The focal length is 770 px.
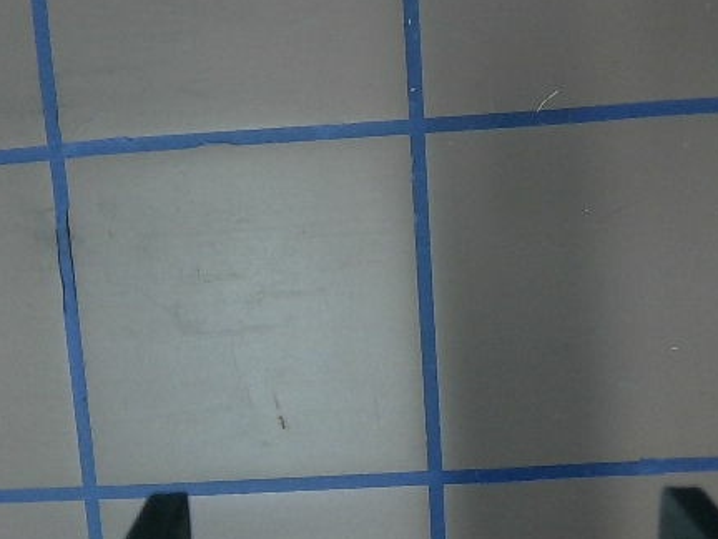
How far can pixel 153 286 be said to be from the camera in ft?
1.706

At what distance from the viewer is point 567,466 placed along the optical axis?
527 millimetres

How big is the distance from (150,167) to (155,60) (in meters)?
0.069

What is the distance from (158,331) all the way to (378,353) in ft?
0.490

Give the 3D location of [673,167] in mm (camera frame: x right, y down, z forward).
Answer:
(203, -66, 491)

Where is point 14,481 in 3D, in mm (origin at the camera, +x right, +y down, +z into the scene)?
(-241, 148, 547)

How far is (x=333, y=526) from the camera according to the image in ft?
1.775

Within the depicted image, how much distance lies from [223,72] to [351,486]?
292 mm

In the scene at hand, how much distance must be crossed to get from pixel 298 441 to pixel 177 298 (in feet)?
0.419

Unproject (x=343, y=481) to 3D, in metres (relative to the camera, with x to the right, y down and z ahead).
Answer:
(-0.011, 0.145, 0.536)

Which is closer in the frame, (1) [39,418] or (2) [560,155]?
(2) [560,155]

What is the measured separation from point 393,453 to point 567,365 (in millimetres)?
132

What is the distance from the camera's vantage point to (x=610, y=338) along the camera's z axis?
1.677 feet

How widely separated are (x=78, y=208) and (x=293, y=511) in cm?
25.3

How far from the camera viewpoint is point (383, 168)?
0.500 metres

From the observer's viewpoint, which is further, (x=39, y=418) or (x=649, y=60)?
(x=39, y=418)

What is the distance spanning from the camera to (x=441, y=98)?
0.491 m

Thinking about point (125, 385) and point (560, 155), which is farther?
point (125, 385)

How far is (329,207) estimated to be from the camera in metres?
0.506

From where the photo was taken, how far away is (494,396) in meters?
0.521

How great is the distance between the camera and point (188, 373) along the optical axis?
52.9cm
